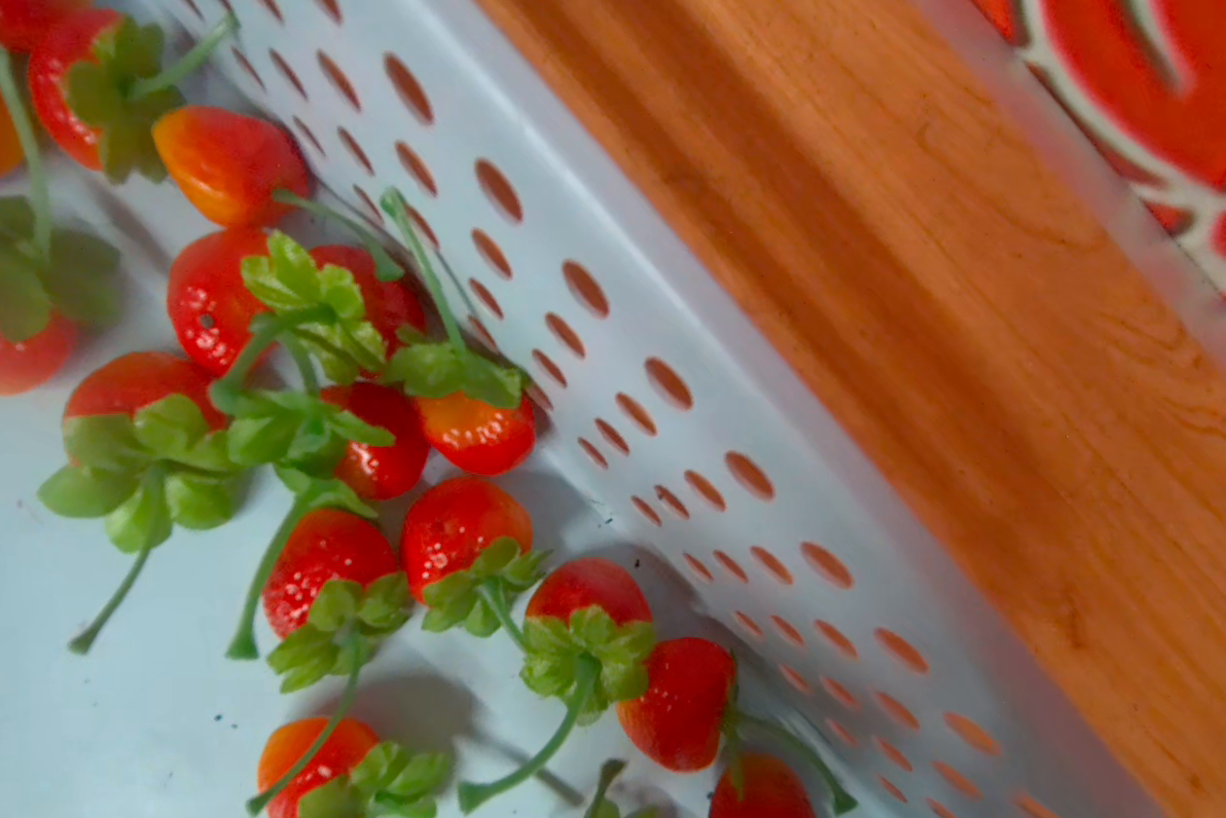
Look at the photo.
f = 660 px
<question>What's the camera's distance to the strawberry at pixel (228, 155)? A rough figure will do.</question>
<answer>12 cm</answer>
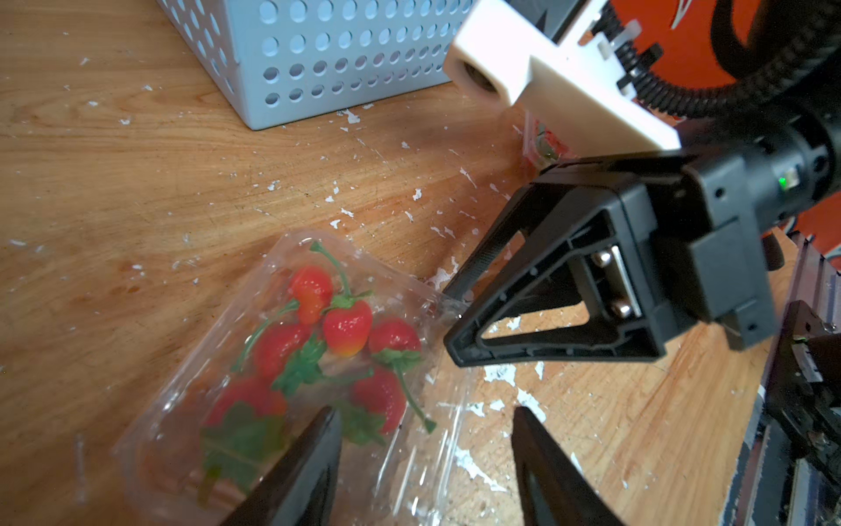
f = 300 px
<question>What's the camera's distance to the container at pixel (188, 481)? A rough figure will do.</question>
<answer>11 cm</answer>
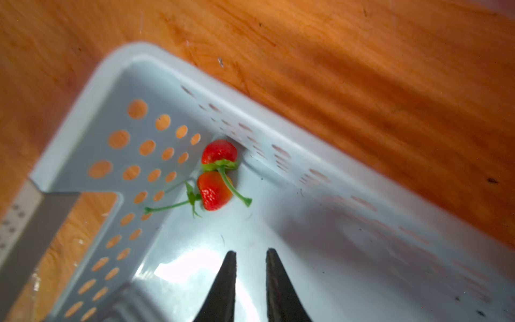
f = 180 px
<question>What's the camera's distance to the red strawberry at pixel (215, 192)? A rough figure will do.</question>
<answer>12 cm</answer>
